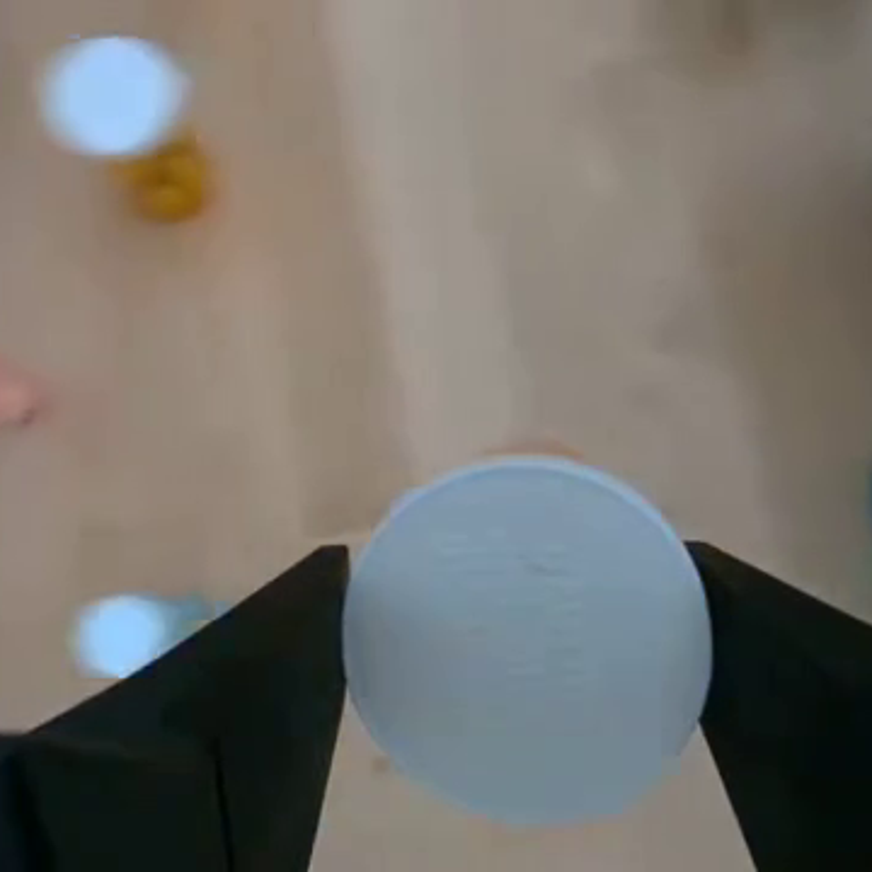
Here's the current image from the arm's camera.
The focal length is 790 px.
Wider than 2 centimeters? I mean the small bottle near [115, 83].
yes
